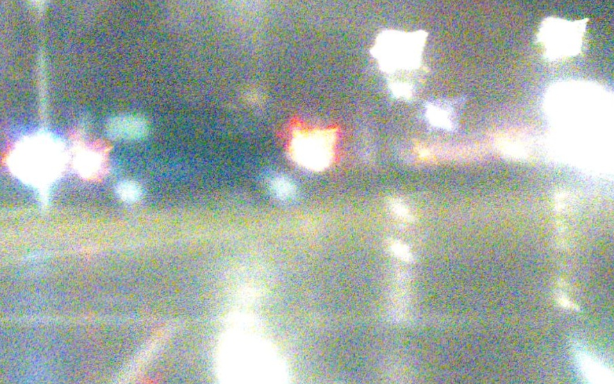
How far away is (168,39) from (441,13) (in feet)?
9.93

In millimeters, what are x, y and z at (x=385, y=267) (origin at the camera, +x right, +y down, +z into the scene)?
(871, 838, 26523)

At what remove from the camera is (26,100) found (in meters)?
50.9

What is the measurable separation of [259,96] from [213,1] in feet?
3.84

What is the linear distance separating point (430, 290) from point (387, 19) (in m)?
3.02

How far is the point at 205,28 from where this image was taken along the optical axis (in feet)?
86.2

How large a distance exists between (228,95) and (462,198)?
2825 mm

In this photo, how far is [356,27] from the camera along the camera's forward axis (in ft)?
86.4

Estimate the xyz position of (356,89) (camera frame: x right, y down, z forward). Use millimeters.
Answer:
(548, -1135, 26389)

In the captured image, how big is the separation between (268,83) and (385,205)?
6.12ft

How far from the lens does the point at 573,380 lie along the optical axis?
1556 centimetres

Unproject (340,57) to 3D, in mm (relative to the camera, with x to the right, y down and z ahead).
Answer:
(374, -1479, 26380)

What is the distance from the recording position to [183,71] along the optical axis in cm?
2627

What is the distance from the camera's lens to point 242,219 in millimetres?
26193

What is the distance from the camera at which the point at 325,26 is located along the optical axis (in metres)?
26.3

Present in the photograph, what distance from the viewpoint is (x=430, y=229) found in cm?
2641

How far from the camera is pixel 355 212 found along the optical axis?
2636 cm
